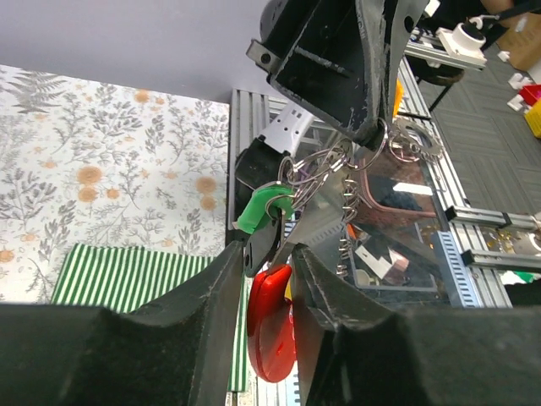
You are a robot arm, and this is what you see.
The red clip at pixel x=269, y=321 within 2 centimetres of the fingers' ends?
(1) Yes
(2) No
2
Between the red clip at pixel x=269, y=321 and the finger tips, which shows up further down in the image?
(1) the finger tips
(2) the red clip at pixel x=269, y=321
2
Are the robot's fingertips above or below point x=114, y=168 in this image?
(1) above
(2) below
2
